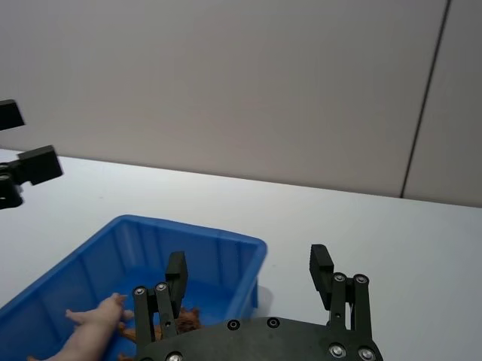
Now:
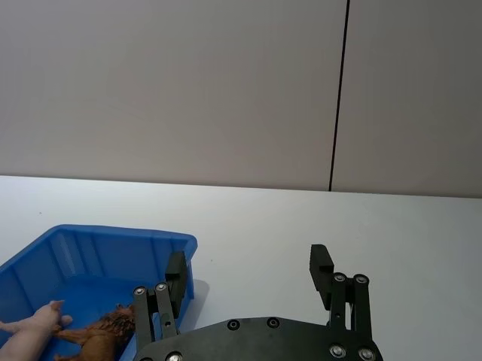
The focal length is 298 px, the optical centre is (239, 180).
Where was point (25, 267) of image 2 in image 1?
[91, 256]
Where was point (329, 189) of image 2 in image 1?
[401, 194]
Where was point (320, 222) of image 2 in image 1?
[394, 234]
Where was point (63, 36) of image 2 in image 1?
[132, 21]
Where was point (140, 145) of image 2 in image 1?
[199, 135]
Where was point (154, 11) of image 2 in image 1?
out of view
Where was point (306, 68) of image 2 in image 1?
[390, 58]
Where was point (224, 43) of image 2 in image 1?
[298, 30]
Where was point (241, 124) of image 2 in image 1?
[308, 119]
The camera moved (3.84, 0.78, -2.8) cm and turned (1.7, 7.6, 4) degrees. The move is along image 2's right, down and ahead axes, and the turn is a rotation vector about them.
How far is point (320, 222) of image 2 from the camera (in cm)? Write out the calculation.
Match in image 1: (394, 234)
Lens distortion: small
Corrected for the turn = (394, 234) rotated by (-1.7, -7.6, -4) degrees = (351, 231)
Shift in x = 351 - 320 = 31 px
Pixels from centre = 351 - 239 = 112 px
Depth = (focal length × move right - pixels from centre × move ahead) / shift = (298 × 3.84 - 112 × (-2.8)) / 31 = (1144.32 - (-313.6)) / 31 = 1457.92 / 31 = 47.0 cm
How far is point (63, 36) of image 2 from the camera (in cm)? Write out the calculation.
Match in image 1: (132, 21)
Lens distortion: small
Corrected for the turn = (132, 21) rotated by (-1.7, -7.6, -4) degrees = (76, 32)
Shift in x = 76 - 63 = 13 px
Pixels from centre = 76 - 239 = -163 px
Depth = (focal length × move right - pixels from centre × move ahead) / shift = (298 × 3.84 - (-163) × (-2.8)) / 13 = (1144.32 - 456.4) / 13 = 687.92 / 13 = 52.9 cm
